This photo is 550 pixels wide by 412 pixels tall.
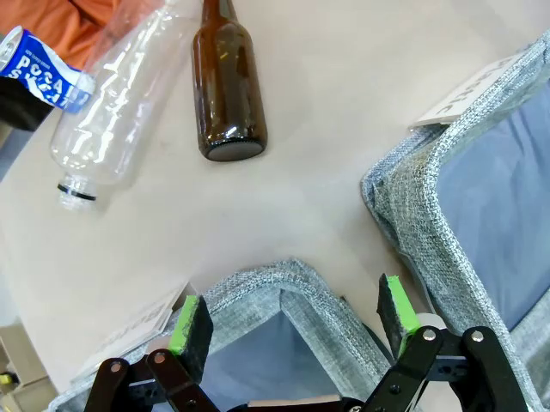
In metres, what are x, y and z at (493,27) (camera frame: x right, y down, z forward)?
(0.238, -0.200, 0.236)

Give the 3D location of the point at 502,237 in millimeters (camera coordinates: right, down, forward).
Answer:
(192, 22, 215)

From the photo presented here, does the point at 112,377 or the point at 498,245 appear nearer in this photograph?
the point at 112,377

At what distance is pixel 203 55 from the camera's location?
0.765 ft

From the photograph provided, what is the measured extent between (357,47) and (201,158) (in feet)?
0.589

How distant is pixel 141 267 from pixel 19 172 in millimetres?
254

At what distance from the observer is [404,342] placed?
0.094 metres

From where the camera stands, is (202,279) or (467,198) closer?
(467,198)

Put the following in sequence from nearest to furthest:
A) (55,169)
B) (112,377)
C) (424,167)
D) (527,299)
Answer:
(112,377)
(424,167)
(527,299)
(55,169)

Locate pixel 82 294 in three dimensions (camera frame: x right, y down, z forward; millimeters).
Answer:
(-209, 91, 284)

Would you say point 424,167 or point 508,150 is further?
point 508,150

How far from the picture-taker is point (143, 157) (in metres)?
0.283

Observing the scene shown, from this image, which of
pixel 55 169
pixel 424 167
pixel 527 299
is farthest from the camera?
pixel 55 169

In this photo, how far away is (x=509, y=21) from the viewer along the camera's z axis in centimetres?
23.3

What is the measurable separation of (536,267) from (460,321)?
13.2cm

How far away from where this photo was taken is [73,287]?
0.287 meters

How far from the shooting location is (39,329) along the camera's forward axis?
29.4 centimetres

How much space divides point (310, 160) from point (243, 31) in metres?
0.129

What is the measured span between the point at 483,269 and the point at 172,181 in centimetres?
28.4

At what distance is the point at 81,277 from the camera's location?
0.937 feet

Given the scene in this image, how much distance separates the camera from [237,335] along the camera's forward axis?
247 millimetres

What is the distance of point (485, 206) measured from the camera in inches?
8.68

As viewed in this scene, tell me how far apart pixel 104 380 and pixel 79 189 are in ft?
0.679
